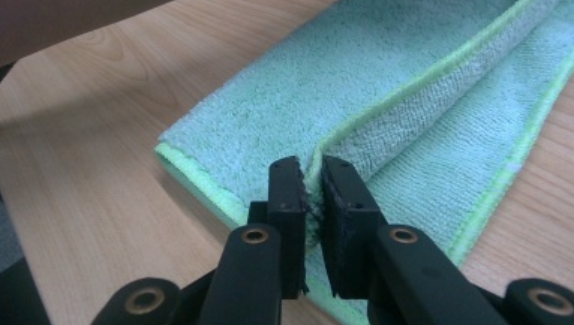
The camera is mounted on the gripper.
Tell me the distance between the spot at x=62, y=87 and the spot at x=414, y=168. [mm] Just the number.
231
Tell me the distance between the spot at x=185, y=56 and the spot at x=113, y=47. [mm] Just the number.
68
Tell me the distance between the spot at x=104, y=42 and the spot at x=466, y=17. [mm] Just the number.
253
